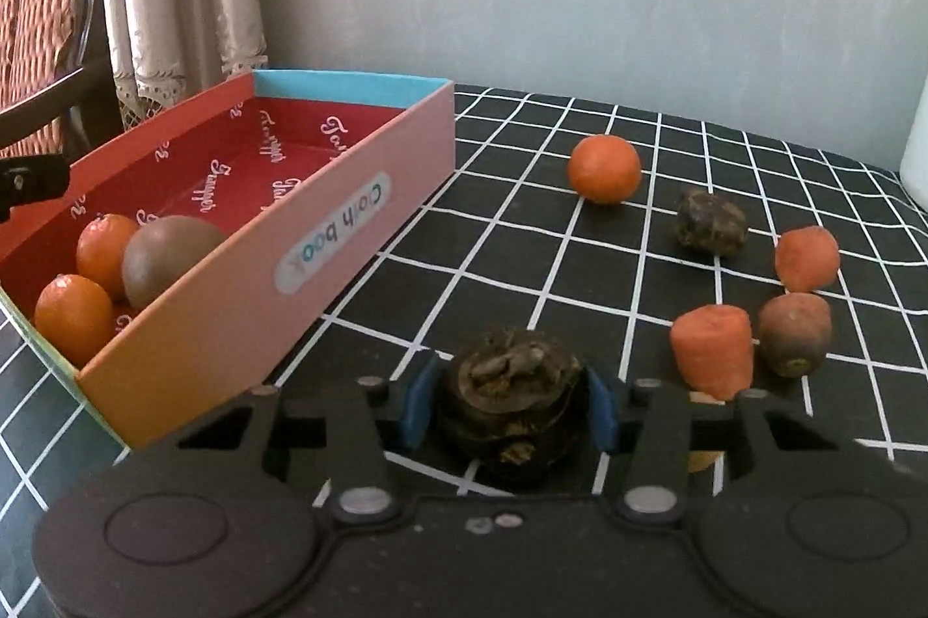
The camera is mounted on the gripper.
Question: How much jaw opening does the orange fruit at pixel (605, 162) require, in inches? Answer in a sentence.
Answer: A gripper closing on the orange fruit at pixel (605, 162) needs an opening of about 1.6 inches.

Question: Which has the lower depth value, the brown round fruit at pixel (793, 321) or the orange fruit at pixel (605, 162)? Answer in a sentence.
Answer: From the camera's viewpoint, the closer of the brown round fruit at pixel (793, 321) and the orange fruit at pixel (605, 162) is the brown round fruit.

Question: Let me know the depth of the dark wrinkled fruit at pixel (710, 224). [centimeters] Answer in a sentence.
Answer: In camera coordinates, the dark wrinkled fruit at pixel (710, 224) has a depth of 21.6 centimeters.

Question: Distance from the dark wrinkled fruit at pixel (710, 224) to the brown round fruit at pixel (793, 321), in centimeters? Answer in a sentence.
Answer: Measured point to point, the brown round fruit at pixel (793, 321) and the dark wrinkled fruit at pixel (710, 224) are 7.2 centimeters apart.

